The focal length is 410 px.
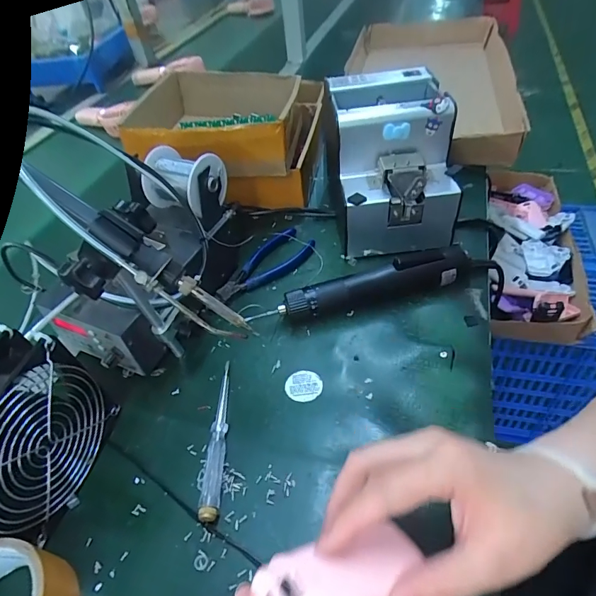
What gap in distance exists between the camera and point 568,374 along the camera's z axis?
2.746 ft

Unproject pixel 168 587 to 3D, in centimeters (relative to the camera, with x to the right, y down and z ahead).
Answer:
(-9.0, 20.0, 28.4)

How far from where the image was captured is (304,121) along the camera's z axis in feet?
2.12

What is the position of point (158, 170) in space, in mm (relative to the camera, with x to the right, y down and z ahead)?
(-145, -132, 426)

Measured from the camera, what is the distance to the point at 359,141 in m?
0.49

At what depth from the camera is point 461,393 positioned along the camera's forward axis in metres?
0.36

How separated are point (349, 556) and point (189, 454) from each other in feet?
0.57

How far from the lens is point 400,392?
37.0cm

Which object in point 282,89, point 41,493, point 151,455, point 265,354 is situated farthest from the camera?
point 282,89

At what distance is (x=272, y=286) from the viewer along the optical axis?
18.68 inches

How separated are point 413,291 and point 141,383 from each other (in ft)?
0.95

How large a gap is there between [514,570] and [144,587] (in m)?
0.24

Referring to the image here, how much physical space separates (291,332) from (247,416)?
102mm

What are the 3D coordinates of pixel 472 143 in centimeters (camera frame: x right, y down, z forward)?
(24.3, -21.5, 57.2)

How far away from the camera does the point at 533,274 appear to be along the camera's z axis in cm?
82.6

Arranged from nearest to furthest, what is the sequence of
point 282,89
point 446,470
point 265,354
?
point 446,470
point 265,354
point 282,89

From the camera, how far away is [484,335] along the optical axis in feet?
1.33

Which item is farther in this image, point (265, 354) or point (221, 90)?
point (221, 90)

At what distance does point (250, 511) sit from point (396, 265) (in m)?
0.26

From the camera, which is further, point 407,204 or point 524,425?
point 524,425

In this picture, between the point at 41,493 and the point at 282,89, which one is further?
the point at 282,89

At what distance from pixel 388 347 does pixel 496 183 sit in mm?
828

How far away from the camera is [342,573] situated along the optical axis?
0.704 feet
